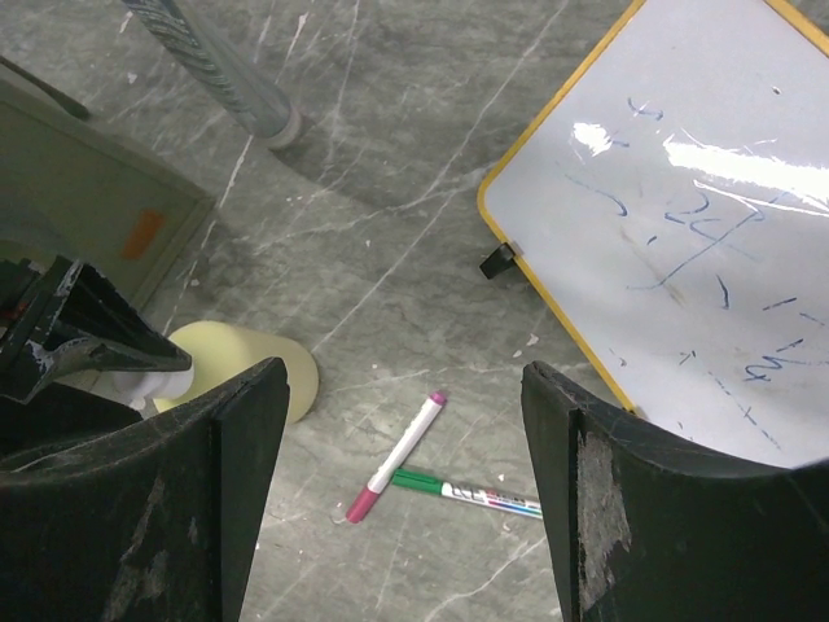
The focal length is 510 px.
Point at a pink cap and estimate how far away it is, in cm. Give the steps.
Position in the image: (367, 498)
Opposite edges: (350, 521), (372, 491)
Size in the image = √((372 - 350)² + (521 - 491)²) = 37 px
Actual size ≈ 3.0 cm
Distance from the camera = focal length · actual size / size in the image = 510 · 3.0 / 37 = 41.4 cm
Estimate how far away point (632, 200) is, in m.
0.323
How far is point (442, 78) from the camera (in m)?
0.459
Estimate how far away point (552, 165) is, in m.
0.353
